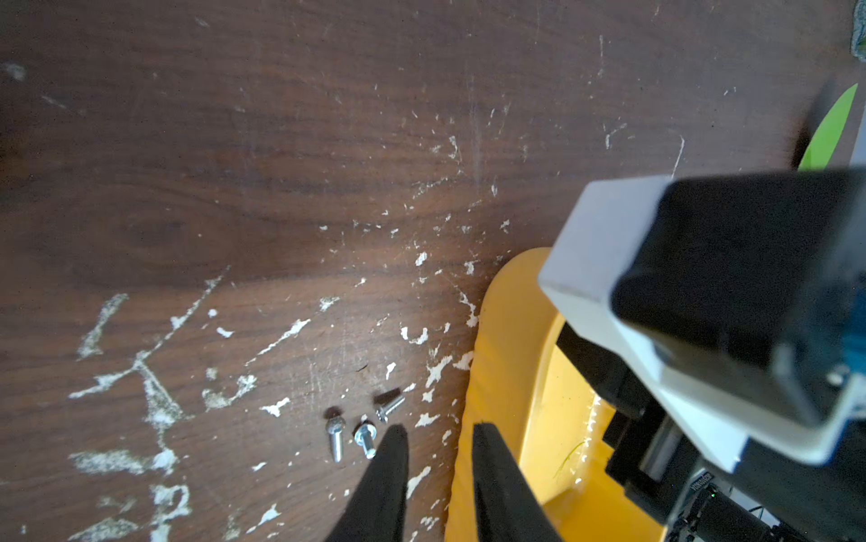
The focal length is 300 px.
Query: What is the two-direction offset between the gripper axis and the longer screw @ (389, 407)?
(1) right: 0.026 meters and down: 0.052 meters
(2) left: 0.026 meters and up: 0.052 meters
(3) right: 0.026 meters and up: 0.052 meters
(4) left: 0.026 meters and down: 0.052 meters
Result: (4) left: 0.026 meters and down: 0.052 meters
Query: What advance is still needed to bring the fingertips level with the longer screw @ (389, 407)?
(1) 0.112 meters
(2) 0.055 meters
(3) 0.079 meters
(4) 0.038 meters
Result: (2) 0.055 meters
